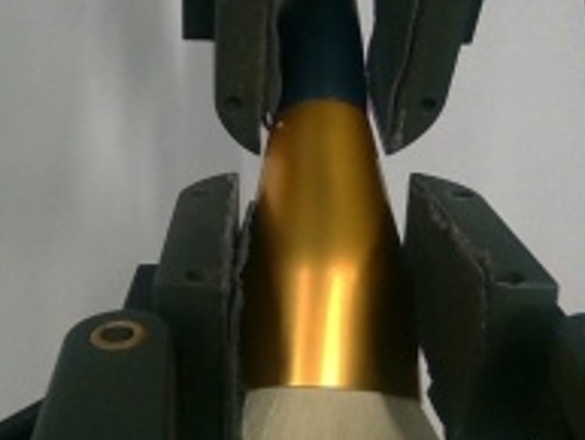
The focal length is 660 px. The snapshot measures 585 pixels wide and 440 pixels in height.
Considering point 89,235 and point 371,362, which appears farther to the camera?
point 89,235

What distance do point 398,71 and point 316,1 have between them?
17 mm

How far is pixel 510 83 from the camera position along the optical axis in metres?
0.18

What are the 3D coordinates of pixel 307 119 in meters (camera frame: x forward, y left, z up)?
(0.090, -0.002, 0.014)

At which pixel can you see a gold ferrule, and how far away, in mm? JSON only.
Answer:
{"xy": [325, 280], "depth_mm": 77}

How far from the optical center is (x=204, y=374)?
6.7 cm

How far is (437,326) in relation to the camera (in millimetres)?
80

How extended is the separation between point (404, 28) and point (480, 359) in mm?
55

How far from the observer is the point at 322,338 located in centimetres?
7.4

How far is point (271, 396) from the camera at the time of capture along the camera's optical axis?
71 millimetres

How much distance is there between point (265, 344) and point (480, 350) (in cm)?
2.3

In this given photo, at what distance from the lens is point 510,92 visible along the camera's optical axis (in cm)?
17.9

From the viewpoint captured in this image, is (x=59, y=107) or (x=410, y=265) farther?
(x=59, y=107)

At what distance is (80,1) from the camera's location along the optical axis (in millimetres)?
172

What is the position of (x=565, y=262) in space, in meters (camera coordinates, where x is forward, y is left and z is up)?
(0.174, -0.071, -0.011)

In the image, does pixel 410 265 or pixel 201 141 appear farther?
pixel 201 141

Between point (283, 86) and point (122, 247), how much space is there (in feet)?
0.28

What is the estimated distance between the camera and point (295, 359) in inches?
2.85
